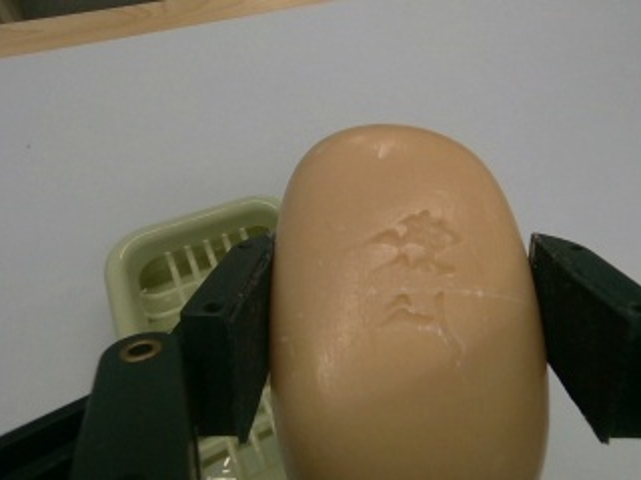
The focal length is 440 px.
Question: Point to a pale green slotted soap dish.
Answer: [169, 263]

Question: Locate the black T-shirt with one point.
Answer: I don't see any black T-shirt in this image.

